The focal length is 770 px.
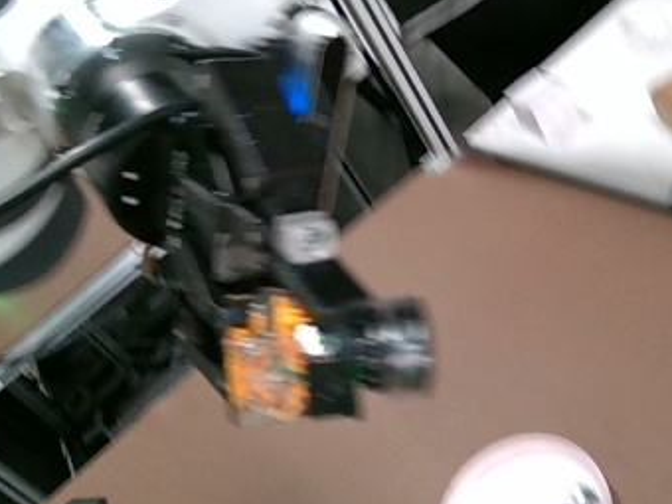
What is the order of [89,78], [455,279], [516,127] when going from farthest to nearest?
1. [516,127]
2. [455,279]
3. [89,78]

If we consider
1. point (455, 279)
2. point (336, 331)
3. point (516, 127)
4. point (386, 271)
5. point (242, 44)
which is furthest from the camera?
point (516, 127)

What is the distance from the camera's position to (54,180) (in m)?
0.377

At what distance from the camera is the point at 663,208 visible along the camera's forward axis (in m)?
1.000

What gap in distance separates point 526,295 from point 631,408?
248 mm

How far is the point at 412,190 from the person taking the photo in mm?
1377

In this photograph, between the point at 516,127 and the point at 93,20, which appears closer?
the point at 93,20

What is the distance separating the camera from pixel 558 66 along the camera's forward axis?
142.0 cm

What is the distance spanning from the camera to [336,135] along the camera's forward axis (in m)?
0.399

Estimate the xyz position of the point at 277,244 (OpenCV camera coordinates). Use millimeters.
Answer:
(-27, -4, 368)

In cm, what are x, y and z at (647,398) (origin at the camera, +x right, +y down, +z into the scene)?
(33.5, 15.7, 80.0)

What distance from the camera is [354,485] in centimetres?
93.7

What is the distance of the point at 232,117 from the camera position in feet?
1.220

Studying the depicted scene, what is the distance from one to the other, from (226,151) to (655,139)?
91.7 centimetres

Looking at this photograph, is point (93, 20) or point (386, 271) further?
point (386, 271)

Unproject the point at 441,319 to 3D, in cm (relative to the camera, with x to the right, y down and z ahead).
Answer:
(15.0, 9.5, 107.6)

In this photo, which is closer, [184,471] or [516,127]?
[184,471]

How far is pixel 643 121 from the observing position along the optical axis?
115.4 centimetres

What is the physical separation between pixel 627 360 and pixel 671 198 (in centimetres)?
27.2

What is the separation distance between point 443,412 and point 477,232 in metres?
0.342

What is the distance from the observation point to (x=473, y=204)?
124.2 centimetres

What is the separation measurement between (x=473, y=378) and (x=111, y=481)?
612 mm

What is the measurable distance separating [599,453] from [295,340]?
557mm
